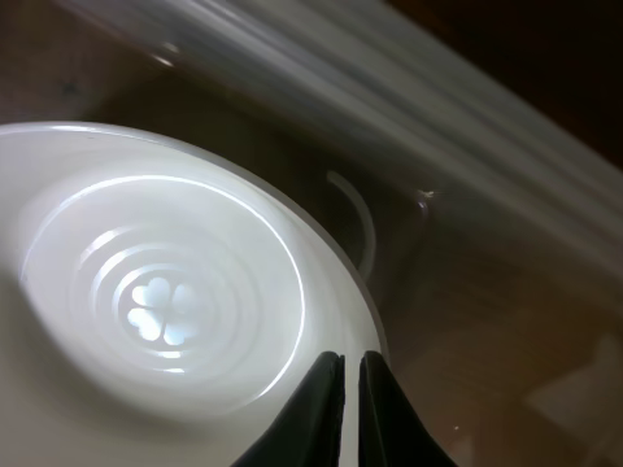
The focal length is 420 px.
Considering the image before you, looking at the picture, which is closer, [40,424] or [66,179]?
[66,179]

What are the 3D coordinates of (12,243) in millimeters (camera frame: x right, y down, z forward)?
(-89, 3, 133)

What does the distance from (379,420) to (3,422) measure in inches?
5.74

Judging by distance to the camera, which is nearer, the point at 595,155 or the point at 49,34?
the point at 49,34

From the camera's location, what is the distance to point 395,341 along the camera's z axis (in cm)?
15.3

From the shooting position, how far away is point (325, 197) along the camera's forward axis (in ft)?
0.443

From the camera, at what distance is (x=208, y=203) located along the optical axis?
13.2 centimetres

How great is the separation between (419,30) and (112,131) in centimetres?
9.3

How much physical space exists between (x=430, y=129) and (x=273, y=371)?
0.099 m

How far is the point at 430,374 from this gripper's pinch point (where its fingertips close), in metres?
0.077

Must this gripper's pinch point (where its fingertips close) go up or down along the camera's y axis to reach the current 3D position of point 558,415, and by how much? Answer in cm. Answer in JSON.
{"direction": "down", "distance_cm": 4.3}

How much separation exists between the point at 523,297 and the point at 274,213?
97 millimetres

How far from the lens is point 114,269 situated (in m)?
0.138

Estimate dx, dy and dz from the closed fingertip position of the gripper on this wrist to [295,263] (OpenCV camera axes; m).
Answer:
(-0.013, -0.024, 0.045)

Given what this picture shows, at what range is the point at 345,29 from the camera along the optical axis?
12.1cm

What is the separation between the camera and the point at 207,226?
0.441 ft

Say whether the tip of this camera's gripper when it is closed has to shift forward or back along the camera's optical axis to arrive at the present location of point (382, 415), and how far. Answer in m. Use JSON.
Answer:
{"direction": "back", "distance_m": 0.026}

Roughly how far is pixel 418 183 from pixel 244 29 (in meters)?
0.070

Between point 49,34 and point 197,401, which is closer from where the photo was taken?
point 49,34

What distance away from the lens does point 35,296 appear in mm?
140

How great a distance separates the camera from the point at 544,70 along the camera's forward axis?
0.128m

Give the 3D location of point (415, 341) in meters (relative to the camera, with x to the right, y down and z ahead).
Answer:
(0.039, 0.040, 0.154)

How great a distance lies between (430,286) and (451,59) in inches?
2.97

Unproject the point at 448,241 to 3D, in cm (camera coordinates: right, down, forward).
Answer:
(4.8, 0.3, 14.3)

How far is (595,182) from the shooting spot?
140 millimetres
